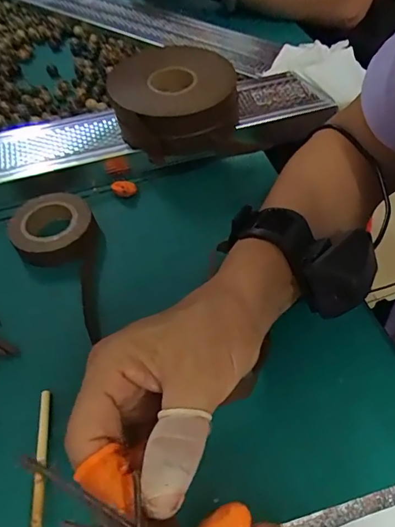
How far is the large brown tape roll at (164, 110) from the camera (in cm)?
40.8
